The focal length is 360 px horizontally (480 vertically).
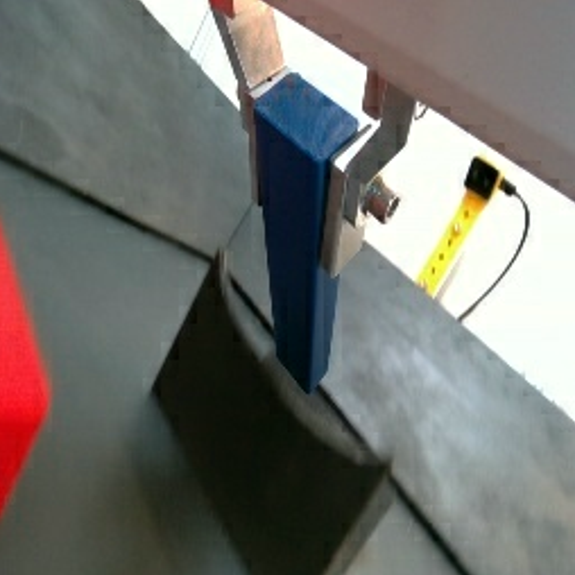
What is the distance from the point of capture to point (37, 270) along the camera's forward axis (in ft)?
0.695

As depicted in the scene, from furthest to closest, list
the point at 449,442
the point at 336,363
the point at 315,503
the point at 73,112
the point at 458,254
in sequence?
the point at 458,254 > the point at 336,363 > the point at 449,442 > the point at 73,112 > the point at 315,503

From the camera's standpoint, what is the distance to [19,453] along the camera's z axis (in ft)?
0.269

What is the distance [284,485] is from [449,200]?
523 millimetres

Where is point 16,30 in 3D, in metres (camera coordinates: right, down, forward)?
(-0.231, -0.165, 0.297)

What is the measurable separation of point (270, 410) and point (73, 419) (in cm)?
8.7

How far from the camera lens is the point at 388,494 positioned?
226 mm

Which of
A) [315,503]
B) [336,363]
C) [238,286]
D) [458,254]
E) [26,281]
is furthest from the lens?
[458,254]

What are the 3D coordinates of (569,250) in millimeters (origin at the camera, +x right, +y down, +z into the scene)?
(391, -39, 495)

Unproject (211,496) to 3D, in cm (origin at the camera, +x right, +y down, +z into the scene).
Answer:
(-3.7, 7.7, 17.3)

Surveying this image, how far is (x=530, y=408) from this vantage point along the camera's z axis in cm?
39.3

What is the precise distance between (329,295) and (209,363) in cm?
6.9

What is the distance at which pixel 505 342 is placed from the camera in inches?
20.14

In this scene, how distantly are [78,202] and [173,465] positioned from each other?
25.0cm

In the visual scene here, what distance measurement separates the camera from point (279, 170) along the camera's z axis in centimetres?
12.8

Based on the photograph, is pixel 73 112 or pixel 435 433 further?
pixel 435 433

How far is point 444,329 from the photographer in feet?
1.477

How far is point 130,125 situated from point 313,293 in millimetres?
325

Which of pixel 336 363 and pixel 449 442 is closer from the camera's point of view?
pixel 449 442

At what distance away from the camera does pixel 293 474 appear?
15.3 cm

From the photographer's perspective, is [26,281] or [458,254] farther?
[458,254]

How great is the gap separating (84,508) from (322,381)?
0.292 m

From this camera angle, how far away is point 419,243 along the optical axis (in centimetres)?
58.7
